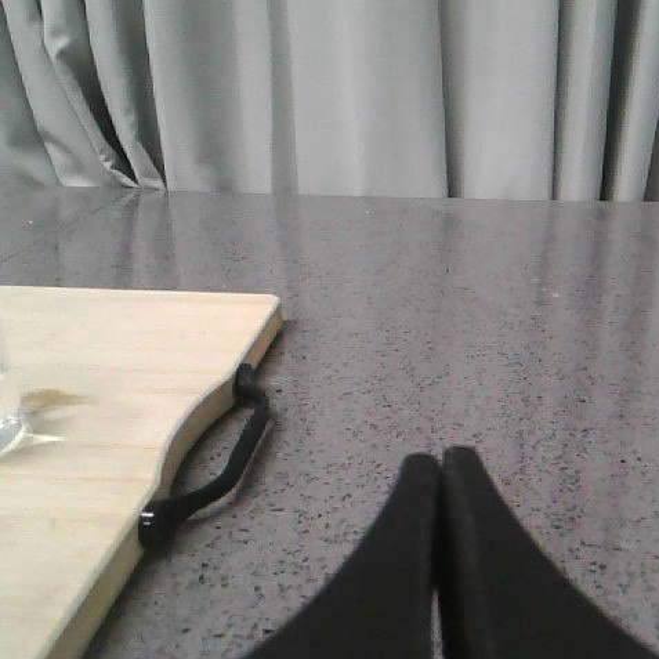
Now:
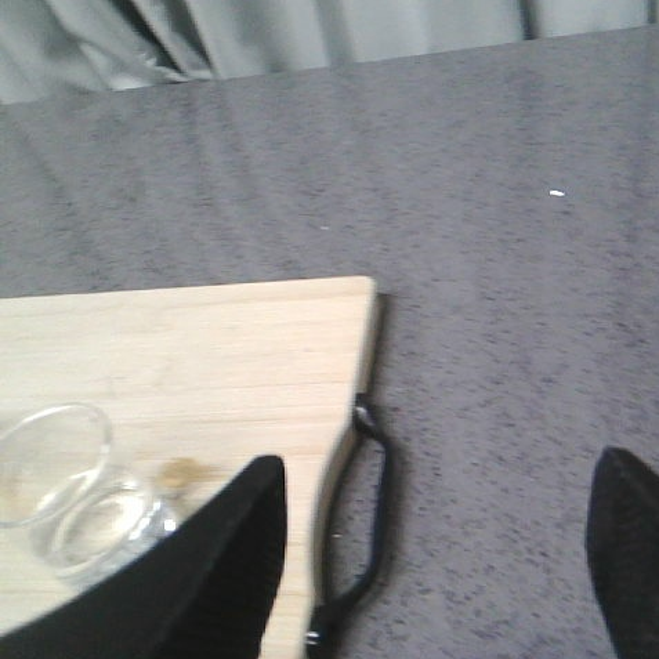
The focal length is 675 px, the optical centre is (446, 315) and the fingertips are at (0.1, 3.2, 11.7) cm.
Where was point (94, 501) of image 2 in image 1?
out of view
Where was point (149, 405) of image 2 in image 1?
[28, 355]
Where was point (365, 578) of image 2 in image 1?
[213, 485]
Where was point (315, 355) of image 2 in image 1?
[208, 335]
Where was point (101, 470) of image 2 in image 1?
out of view
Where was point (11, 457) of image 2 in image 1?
out of view
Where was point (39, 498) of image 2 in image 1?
out of view
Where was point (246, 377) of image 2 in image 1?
[134, 344]
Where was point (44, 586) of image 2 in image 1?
out of view
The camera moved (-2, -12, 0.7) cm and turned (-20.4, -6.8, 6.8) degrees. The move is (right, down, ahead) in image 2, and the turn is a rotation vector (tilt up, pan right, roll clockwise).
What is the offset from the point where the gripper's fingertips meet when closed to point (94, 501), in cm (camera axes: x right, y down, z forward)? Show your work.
In image 1: out of view, so can't triangulate
Estimated depth ≈ 27.9 cm
Right of the camera ≈ -14.4 cm
Down from the camera ≈ 7.6 cm
From the fingertips = (right, down, depth) − fingertips = (-14.4, 7.6, 27.9) − (0.1, 3.2, 11.7) = (-14.5, 4.4, 16.2) cm
Between the fingers? no
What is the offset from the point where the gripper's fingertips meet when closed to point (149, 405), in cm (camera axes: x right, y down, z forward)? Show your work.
In image 1: (28, 355)
Lens distortion: small
With the camera's turn undone = (28, 355) rotated by (20.4, 6.8, -6.8) degrees = (115, 158)
Shift in y = 158 − 405 = -247 px
Pixels from centre = 158 − 315 = -157 px
Depth = (focal length × move down − pixels from centre × move ahead) / shift = (675 × (-12) − (-157) × 0.7) / (-247) = (-8100 − (-109.9)) / (-247) = -7990.1 / (-247) = 32.3 cm
Right of the camera = (x − centre x) × depth / focal length = (149 − 446) × 32.3 / 675 = -14.2 cm
Down from the camera = (y − centre y) × depth / focal length = (405 − 315) × 32.3 / 675 = 4.3 cm
From the fingertips = (right, down, depth) − fingertips = (-14.2, 4.3, 32.3) − (0.1, 3.2, 11.7) = (-14.3, 1.1, 20.6) cm
Between the fingers? no
